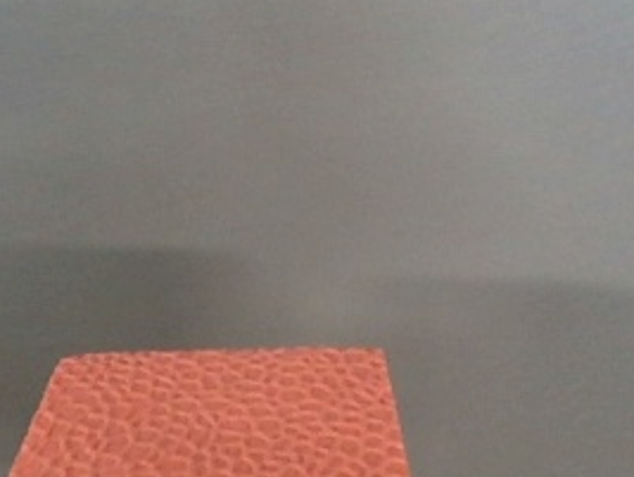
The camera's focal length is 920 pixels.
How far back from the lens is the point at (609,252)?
roughly 0.254 metres
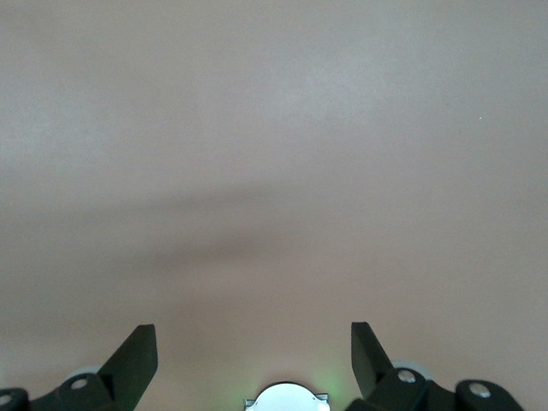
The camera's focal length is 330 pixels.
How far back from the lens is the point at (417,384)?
roughly 0.099 metres
